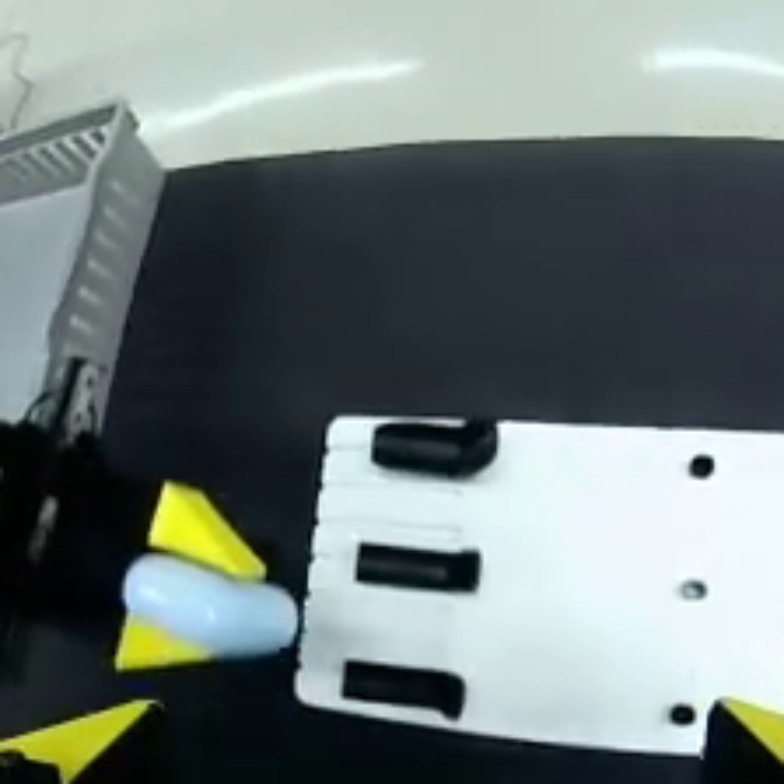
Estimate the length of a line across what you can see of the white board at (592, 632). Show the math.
Real size ≈ 15.7 cm
Edge pixels: (588, 745), (602, 427)
Apparent size = √((602 - 588)² + (745 - 427)²) = 318 px
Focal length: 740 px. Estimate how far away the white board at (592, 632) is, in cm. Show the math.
Distance from the camera = focal length · real size / apparent size = 740 · 15.7 / 318 = 36.5 cm
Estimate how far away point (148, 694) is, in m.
0.40
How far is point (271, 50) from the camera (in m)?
1.59
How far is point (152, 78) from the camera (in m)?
1.68
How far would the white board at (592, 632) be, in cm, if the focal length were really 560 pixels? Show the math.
Distance from the camera = focal length · real size / apparent size = 560 · 15.7 / 318 = 27.6 cm
